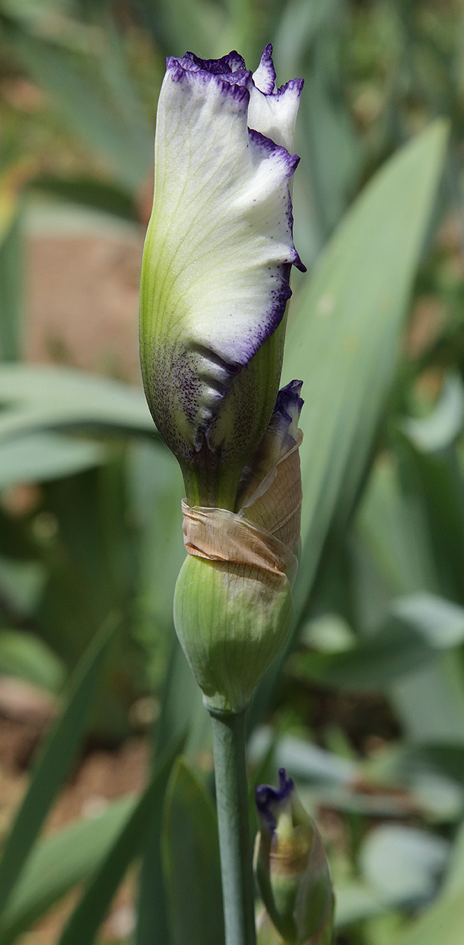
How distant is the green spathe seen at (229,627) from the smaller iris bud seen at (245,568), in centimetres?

The segment joining the smaller iris bud seen at (245,568) and the green spathe seen at (229,627) has a length of 1 cm.

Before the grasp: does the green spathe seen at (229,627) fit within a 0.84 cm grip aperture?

No.

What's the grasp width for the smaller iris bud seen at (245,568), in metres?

To fit around the smaller iris bud seen at (245,568), the fingers should spread 0.02 m.

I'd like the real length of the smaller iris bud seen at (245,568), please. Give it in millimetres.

The estimate for the length of the smaller iris bud seen at (245,568) is 58 mm.

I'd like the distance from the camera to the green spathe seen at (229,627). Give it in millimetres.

In camera coordinates, the green spathe seen at (229,627) has a depth of 218 mm.

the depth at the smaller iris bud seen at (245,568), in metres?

The smaller iris bud seen at (245,568) is at a depth of 0.22 m.

